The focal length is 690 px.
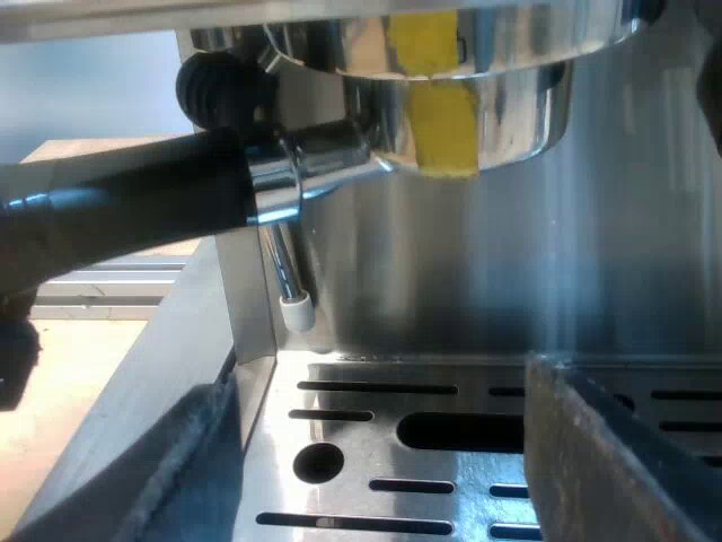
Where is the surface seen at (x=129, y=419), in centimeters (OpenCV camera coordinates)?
(-10.2, 5.7, 29.3)

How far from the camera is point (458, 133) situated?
162 mm

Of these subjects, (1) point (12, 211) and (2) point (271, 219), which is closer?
(1) point (12, 211)

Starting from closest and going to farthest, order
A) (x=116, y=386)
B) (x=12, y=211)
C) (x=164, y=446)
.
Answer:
1. (x=164, y=446)
2. (x=12, y=211)
3. (x=116, y=386)

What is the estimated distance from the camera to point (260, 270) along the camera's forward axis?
0.29 meters

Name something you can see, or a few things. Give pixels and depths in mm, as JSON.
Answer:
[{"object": "espresso machine", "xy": [543, 261], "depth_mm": 267}, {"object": "steam wand", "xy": [288, 282], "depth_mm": 276}]

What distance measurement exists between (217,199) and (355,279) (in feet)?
0.38

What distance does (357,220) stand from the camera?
26.5 centimetres

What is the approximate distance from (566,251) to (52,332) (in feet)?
1.07

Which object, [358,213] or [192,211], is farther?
[358,213]

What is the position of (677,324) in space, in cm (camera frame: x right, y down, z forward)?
(12.1, 1.6, 27.5)

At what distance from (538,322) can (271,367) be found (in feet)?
0.38

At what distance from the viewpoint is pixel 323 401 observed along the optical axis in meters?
0.28

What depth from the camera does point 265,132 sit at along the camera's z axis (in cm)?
17.9

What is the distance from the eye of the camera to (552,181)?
250 mm

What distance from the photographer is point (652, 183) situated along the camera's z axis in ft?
0.81

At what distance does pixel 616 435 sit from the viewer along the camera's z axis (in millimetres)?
87

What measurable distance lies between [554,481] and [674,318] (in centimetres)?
19.3
